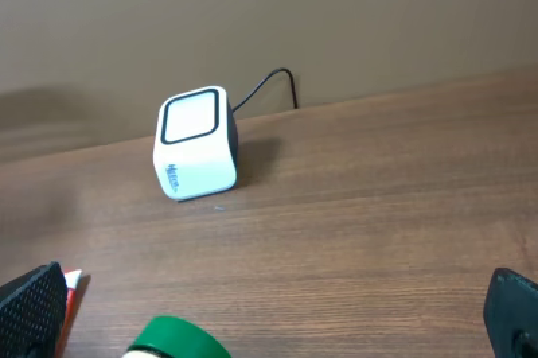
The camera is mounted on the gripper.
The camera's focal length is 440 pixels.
Query: Could you work out how far sideways the hand needs to shift to line up with the green cap (mm)? Reply in plain English.
Result: Maybe 57 mm to the left.
Query: Is the gripper going to be short of the green cap even after moving 64 mm in the direction it points?
Result: yes
